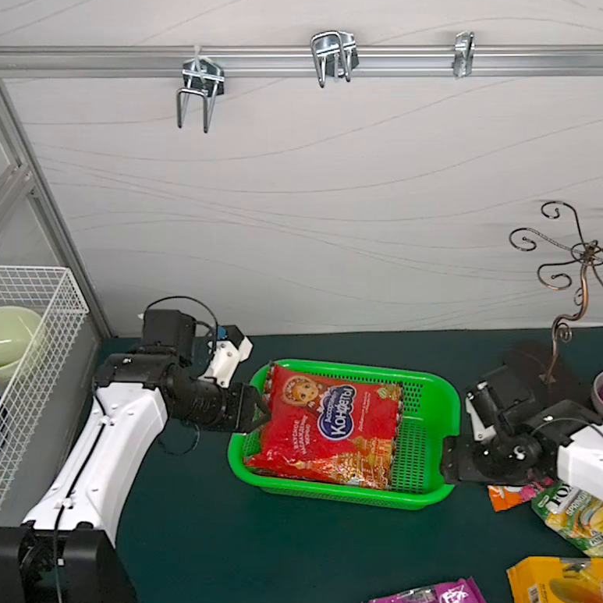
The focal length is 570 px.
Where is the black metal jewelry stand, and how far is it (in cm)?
(588, 256), 91.2 cm
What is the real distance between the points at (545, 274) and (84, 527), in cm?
70.4
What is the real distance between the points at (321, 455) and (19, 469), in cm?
43.2
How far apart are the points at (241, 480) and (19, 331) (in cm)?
37.8
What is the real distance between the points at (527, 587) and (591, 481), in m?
0.327
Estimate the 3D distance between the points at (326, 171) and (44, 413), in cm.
58.6
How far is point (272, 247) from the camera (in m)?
1.094
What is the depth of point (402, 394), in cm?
104.4
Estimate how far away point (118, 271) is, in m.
1.141
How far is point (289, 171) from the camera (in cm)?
98.5
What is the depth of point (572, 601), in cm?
81.5
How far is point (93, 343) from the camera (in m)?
1.241
